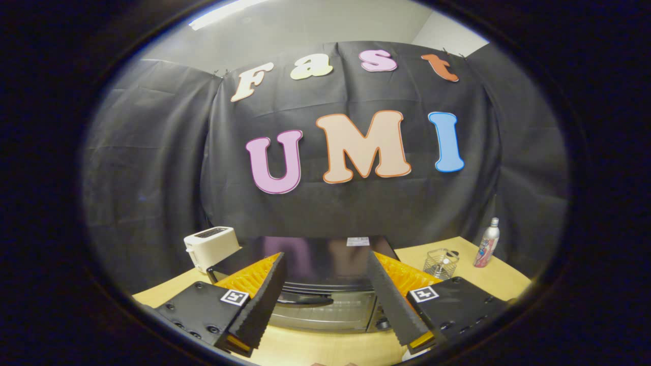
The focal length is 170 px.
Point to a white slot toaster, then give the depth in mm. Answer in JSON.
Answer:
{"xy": [210, 246], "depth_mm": 423}

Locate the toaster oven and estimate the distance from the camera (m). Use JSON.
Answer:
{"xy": [315, 264], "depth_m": 0.263}

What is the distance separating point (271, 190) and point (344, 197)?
323 mm

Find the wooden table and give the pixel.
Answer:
[488,279]

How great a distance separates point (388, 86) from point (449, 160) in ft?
1.505

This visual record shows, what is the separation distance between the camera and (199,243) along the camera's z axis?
0.388 metres

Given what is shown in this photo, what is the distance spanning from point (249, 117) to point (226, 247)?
2.300 ft

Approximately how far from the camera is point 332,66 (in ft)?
1.987

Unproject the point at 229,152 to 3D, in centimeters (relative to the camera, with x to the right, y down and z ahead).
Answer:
(-52.2, -22.0, 73.0)

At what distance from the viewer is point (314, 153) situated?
25.30 inches

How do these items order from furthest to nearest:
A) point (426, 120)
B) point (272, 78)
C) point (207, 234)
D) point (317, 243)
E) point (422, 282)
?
point (272, 78) > point (426, 120) > point (207, 234) > point (317, 243) > point (422, 282)

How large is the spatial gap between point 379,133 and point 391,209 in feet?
1.123

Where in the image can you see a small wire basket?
[442, 263]

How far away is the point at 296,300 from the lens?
17.4 cm

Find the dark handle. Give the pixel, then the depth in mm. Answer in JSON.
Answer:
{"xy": [305, 299], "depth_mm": 174}

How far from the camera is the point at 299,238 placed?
1.308 feet

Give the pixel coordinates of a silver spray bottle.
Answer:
(487, 242)

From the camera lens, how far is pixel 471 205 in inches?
21.98

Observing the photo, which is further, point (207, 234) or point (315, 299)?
point (207, 234)

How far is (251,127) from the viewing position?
2.301 feet

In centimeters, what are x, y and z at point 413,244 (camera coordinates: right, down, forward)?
(36.5, 27.5, 62.3)

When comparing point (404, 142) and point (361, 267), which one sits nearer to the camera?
point (361, 267)

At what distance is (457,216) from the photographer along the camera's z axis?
0.578 metres
